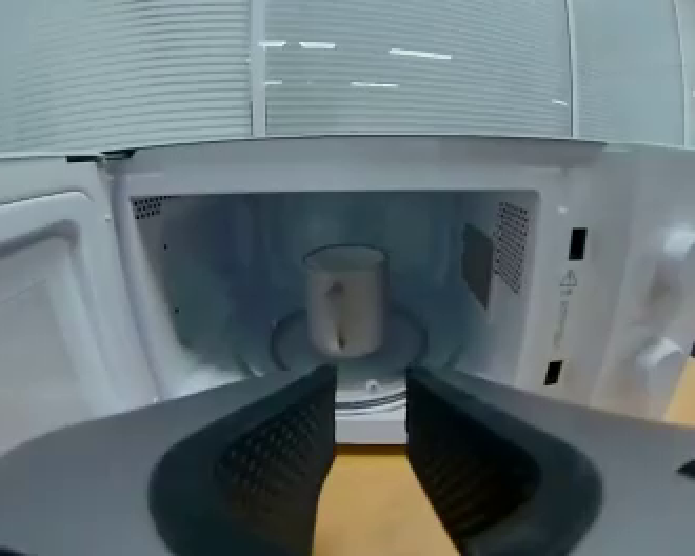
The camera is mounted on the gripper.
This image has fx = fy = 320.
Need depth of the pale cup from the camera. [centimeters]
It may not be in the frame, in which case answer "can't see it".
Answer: approx. 27.8 cm
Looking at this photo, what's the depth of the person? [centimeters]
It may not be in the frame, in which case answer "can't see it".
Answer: can't see it
